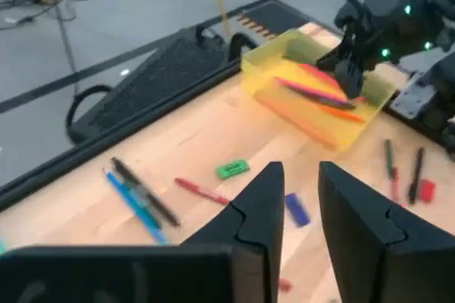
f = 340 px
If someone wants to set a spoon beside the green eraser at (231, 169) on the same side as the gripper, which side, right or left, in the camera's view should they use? right
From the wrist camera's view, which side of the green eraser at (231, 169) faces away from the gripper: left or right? left
